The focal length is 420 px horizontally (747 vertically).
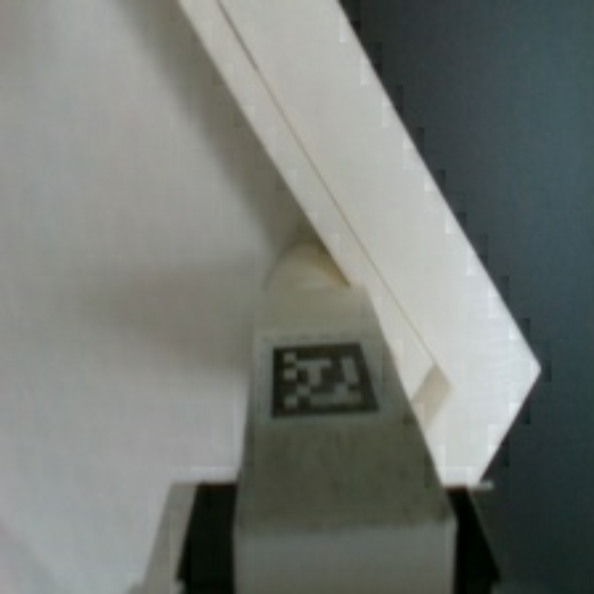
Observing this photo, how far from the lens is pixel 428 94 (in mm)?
135

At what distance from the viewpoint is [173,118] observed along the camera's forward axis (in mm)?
130

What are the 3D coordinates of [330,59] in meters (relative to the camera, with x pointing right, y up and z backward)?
(0.007, 0.032, -0.102)

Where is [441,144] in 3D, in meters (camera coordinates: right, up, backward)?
(0.046, 0.027, -0.138)

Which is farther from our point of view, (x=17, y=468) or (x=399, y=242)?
(x=17, y=468)

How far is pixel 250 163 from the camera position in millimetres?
133

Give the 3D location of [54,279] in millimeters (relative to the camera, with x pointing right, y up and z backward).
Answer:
(-80, 2, -137)

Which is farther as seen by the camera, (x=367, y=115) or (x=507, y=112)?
(x=507, y=112)

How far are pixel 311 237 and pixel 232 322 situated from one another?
3.1cm

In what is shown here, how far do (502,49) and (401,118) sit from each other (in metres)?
0.03

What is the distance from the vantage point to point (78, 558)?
0.15m

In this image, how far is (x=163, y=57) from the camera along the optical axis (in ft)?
0.42

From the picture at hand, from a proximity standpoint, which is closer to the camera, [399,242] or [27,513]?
[399,242]

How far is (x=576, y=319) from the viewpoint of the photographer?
5.93 inches

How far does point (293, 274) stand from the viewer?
0.362ft

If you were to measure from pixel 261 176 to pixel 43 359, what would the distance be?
0.266 ft

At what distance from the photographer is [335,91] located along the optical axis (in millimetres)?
104

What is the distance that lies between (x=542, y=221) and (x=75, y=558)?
179mm

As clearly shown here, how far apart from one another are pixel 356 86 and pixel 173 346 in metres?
0.08

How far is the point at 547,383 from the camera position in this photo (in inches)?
6.07

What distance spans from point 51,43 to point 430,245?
0.12m
